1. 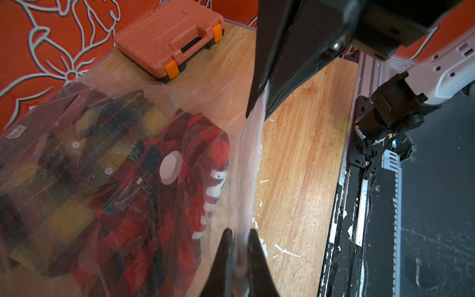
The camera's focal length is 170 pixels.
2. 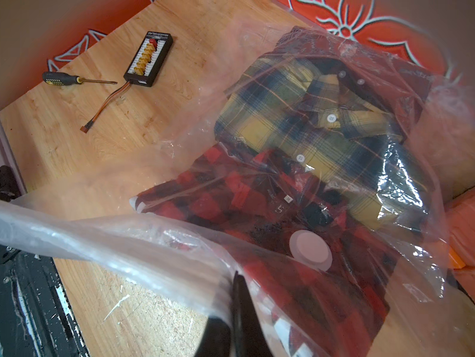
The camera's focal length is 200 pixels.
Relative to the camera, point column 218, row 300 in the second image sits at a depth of 0.079 meters.
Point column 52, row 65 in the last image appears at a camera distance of 0.525 meters.
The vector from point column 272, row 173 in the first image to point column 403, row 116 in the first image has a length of 0.255 meters.
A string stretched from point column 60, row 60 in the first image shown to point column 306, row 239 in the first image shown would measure 0.691 meters.
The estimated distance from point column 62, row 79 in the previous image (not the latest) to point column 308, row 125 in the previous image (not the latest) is 0.646 meters.
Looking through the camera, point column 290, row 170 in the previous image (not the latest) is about 0.373 meters away.
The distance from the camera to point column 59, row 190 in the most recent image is 0.405 meters.
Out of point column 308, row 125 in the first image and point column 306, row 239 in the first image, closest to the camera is point column 306, row 239 in the first image.
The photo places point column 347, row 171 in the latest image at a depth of 0.288 meters.
